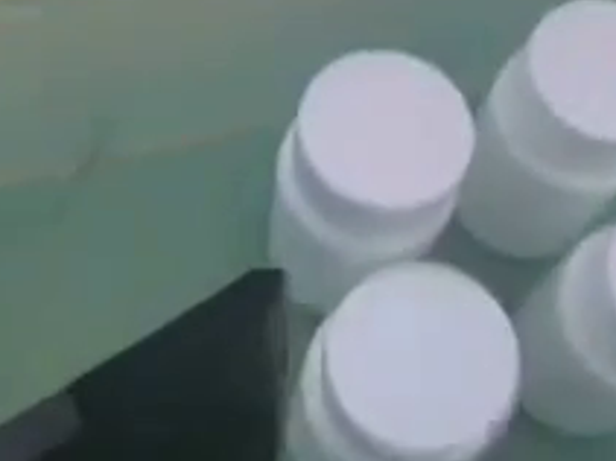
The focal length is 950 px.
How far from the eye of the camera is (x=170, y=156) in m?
0.258

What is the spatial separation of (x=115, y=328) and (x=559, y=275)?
10.8 cm

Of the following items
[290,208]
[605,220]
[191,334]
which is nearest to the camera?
[191,334]

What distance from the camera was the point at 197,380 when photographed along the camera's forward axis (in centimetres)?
8.4

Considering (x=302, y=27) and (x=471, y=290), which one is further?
(x=302, y=27)

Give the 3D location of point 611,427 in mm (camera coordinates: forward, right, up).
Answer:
(220, 71, -46)

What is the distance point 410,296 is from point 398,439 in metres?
0.026

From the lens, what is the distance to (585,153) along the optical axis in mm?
197

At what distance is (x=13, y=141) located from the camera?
0.248 meters

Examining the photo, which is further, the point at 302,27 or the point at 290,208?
the point at 302,27

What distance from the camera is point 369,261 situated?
0.668 ft

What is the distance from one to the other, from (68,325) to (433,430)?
0.108 meters

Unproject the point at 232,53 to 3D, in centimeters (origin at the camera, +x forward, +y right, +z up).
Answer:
(26.4, -2.0, 4.9)

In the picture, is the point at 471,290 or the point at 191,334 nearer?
the point at 191,334

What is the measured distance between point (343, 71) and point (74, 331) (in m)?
0.097

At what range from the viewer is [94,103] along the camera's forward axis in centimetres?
25.2

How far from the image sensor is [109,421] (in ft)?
0.242

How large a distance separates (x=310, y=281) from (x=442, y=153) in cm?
5.3

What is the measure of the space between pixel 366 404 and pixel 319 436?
0.80 inches

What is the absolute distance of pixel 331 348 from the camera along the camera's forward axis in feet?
0.560

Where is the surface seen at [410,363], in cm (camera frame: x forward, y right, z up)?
(17.1, 1.9, -2.4)

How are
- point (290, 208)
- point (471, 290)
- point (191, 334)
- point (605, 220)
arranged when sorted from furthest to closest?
point (605, 220) > point (290, 208) > point (471, 290) > point (191, 334)

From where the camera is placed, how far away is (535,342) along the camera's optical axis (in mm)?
217
